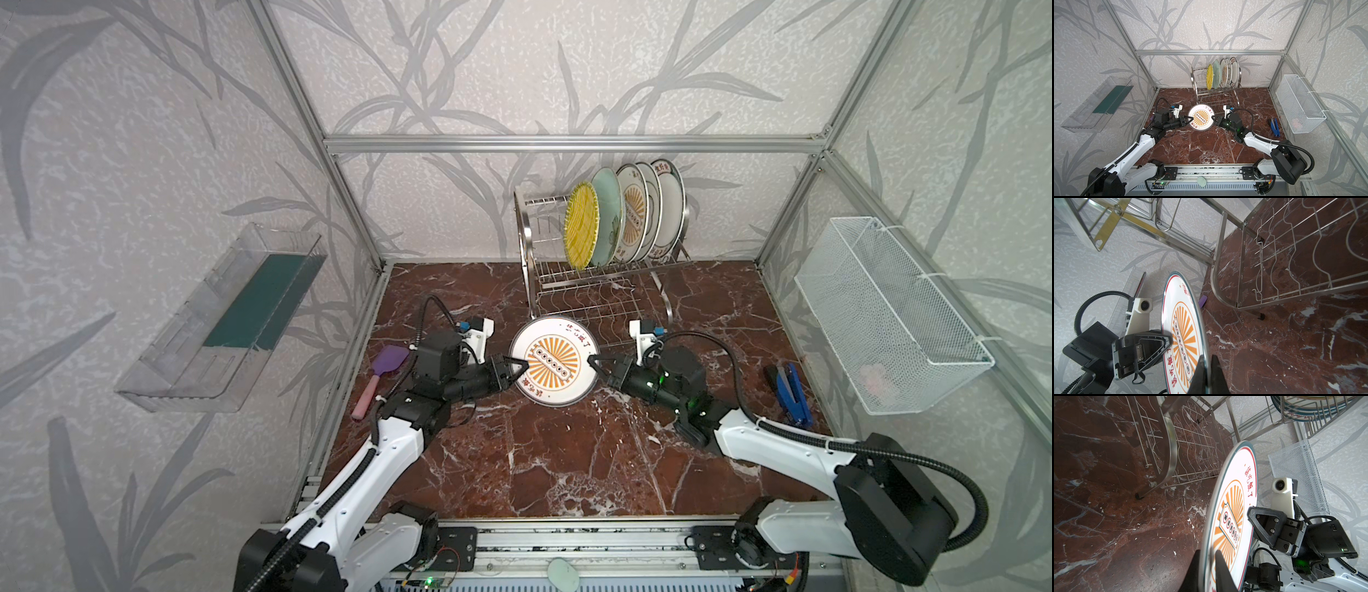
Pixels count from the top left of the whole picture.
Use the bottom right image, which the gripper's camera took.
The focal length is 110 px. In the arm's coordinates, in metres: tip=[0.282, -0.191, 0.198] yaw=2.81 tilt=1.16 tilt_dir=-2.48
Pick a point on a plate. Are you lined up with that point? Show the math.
Plate: pixel (1232, 506)
Where the gripper would land if lowered straight down: (1128, 551)
Error right in the picture ≈ 0.029 m
Error up in the picture ≈ 0.047 m
Picture right, in the arm's axes = (cos(yaw), sin(yaw)) = (cos(2.81), sin(2.81)) = (-0.946, 0.326)
Picture up, in the arm's axes = (-sin(yaw), cos(yaw)) = (-0.326, -0.946)
Move = error right × picture right + error up × picture up = 0.029 × (-0.946, 0.326) + 0.047 × (-0.326, -0.946) = (-0.043, -0.035) m
New position = tip + move = (0.282, -0.191) + (-0.043, -0.035) = (0.239, -0.226) m
Distance to move = √((-0.043)² + (-0.035)²) = 0.055 m
Lined up (within 0.02 m)? 0.055 ≥ 0.02, so no
